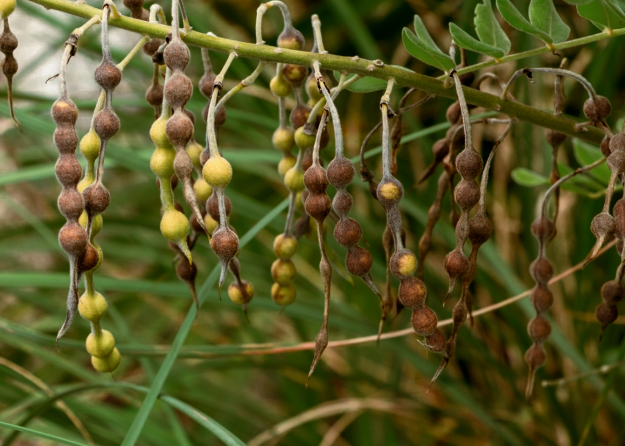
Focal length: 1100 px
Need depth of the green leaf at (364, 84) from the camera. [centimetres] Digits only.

44.8

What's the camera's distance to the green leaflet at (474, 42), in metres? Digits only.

0.423

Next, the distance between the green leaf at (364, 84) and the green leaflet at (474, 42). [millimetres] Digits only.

50

